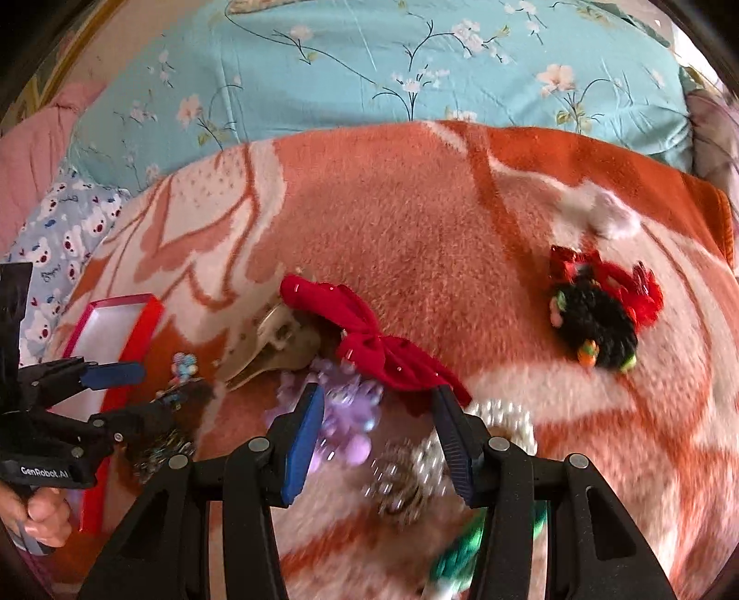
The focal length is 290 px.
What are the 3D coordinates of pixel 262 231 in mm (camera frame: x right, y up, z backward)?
(-135, 103, -311)

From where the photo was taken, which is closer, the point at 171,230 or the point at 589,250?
the point at 589,250

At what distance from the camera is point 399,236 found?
237mm

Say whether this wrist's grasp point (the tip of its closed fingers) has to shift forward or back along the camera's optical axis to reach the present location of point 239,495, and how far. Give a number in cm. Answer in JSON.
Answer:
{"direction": "back", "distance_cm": 7.4}

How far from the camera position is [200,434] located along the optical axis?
0.179m

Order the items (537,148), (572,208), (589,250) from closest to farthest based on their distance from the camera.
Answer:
1. (589,250)
2. (572,208)
3. (537,148)

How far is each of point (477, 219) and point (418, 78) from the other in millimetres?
247

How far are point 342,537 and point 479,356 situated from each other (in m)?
0.128

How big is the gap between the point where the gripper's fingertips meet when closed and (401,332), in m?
0.065

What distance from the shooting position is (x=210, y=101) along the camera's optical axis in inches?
11.73

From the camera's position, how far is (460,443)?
8.0 centimetres

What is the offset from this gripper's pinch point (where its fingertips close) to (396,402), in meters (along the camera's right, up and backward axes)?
(0.011, -0.011, -0.027)

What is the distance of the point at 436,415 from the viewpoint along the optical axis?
4.25 inches

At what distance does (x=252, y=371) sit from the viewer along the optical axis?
17.9 centimetres

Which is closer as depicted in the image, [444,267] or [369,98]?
[444,267]

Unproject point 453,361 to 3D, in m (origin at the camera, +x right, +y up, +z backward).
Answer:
(0.046, -0.026, -0.163)

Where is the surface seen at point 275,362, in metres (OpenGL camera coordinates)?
(-0.066, -0.030, -0.181)

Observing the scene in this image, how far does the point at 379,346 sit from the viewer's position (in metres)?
0.146

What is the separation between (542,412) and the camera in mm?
131

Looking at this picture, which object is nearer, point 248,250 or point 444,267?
point 444,267

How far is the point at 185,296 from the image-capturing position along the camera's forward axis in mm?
281

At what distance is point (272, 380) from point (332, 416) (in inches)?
2.76

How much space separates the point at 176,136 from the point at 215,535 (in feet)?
1.880

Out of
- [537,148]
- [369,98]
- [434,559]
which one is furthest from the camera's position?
[369,98]

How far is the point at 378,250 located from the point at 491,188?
141 millimetres

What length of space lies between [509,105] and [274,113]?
341mm

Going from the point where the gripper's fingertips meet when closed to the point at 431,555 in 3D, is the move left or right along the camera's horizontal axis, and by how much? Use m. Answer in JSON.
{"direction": "right", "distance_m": 0.026}
